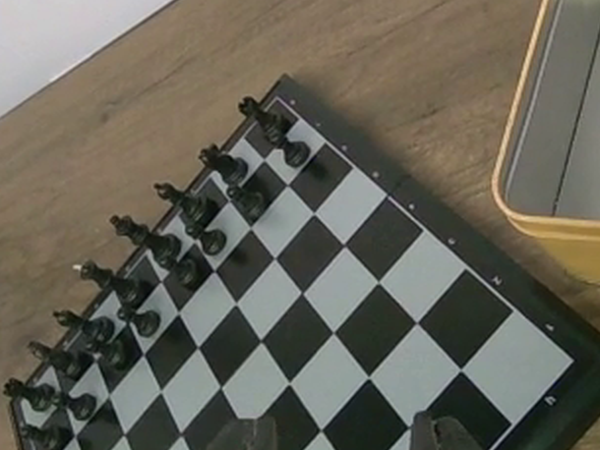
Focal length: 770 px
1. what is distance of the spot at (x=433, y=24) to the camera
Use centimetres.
Roughly 43.2 cm from the viewpoint.
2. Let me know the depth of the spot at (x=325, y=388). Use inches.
I'd say 13.7 in.
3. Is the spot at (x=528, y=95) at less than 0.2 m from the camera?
No
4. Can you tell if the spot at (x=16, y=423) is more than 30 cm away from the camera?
Yes
